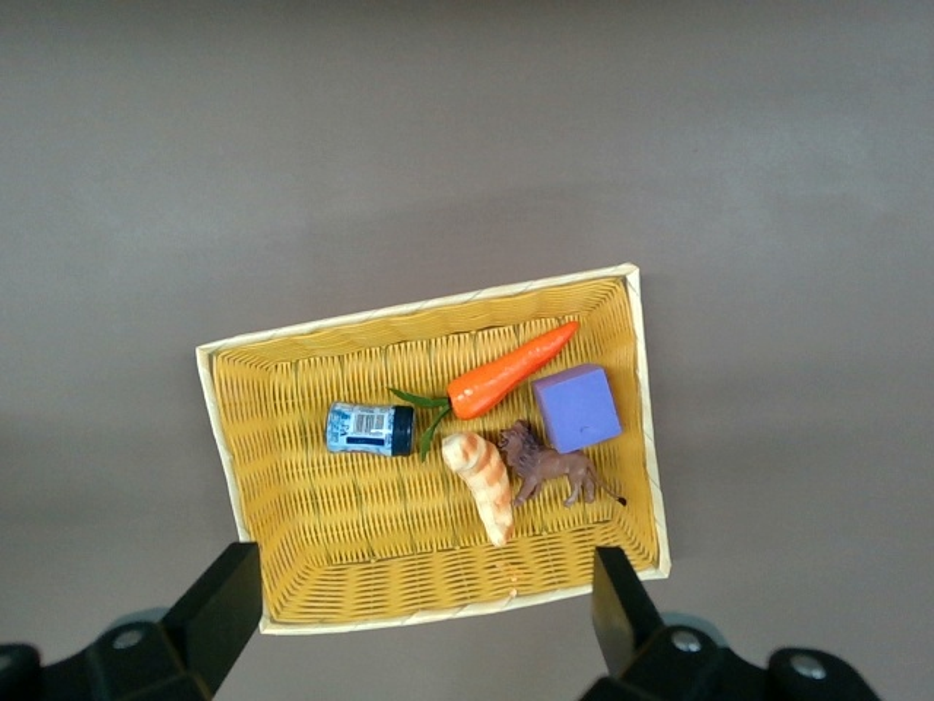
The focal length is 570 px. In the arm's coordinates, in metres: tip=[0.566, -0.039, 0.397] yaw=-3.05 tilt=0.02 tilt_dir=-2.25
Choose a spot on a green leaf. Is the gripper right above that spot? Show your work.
Green leaf: pixel (426, 402)
Spot straight below the gripper: (450, 373)
Gap right in the picture ≈ -0.023 m
Gap up in the picture ≈ -0.025 m
Picture right, in the arm's axes = (cos(yaw), sin(yaw)) = (cos(-3.05), sin(-3.05)) = (-0.996, -0.091)
Picture up, in the arm's axes = (-sin(yaw), cos(yaw)) = (0.091, -0.996)
Move = gap right · picture right + gap up · picture up = -0.023 · (-0.996, -0.091) + (-0.025) · (0.091, -0.996) = (0.021, 0.027) m
Goal = tip + move = (0.566, -0.039) + (0.021, 0.027) = (0.587, -0.012) m
Length of the move = √(0.021² + 0.027²) = 0.034 m
Lined up (within 0.02 m)? 0.034 ≥ 0.02, so no
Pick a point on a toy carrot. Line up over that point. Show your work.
Toy carrot: pixel (482, 387)
Spot straight below the gripper: (450, 373)
Gap right in the picture ≈ 0.029 m
Gap up in the picture ≈ -0.009 m
Picture right, in the arm's axes = (cos(yaw), sin(yaw)) = (cos(-3.05), sin(-3.05)) = (-0.996, -0.091)
Picture up, in the arm's axes = (-sin(yaw), cos(yaw)) = (0.091, -0.996)
Move = gap right · picture right + gap up · picture up = 0.029 · (-0.996, -0.091) + (-0.009) · (0.091, -0.996) = (-0.030, 0.006) m
Goal = tip + move = (0.566, -0.039) + (-0.030, 0.006) = (0.536, -0.033) m
Length of the move = √((-0.030)² + 0.006²) = 0.031 m
Lined up already (within 0.02 m)? 0.031 ≥ 0.02, so no
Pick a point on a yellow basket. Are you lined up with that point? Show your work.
Yellow basket: pixel (371, 541)
Spot straight below the gripper: (450, 373)
Gap right in the picture ≈ -0.084 m
Gap up in the picture ≈ -0.170 m
Picture right, in the arm's axes = (cos(yaw), sin(yaw)) = (cos(-3.05), sin(-3.05)) = (-0.996, -0.091)
Picture up, in the arm's axes = (-sin(yaw), cos(yaw)) = (0.091, -0.996)
Move = gap right · picture right + gap up · picture up = -0.084 · (-0.996, -0.091) + (-0.170) · (0.091, -0.996) = (0.068, 0.177) m
Goal = tip + move = (0.566, -0.039) + (0.068, 0.177) = (0.634, 0.138) m
Length of the move = √(0.068² + 0.177²) = 0.190 m
Lined up (within 0.02 m)? 0.190 ≥ 0.02, so no
